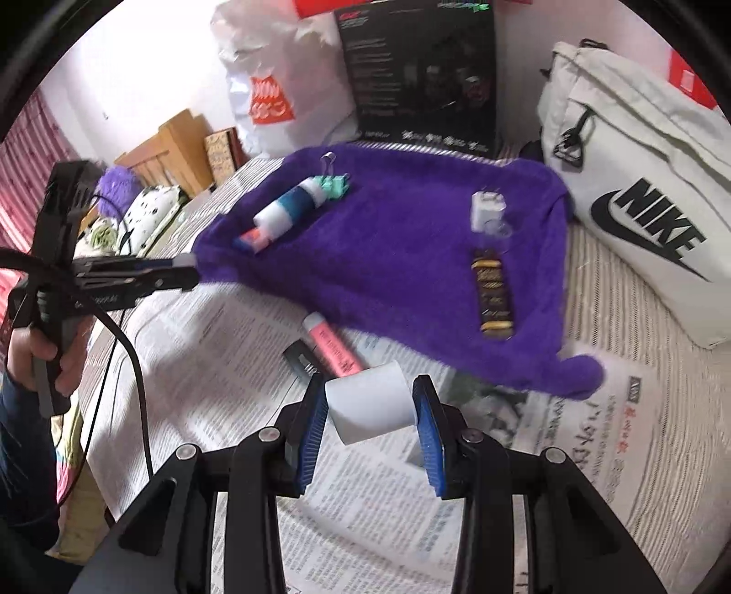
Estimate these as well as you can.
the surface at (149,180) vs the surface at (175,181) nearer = The surface at (175,181).
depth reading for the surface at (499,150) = 12.7in.
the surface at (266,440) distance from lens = 2.9in.
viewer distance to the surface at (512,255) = 8.8in.
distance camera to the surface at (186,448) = 2.5in.
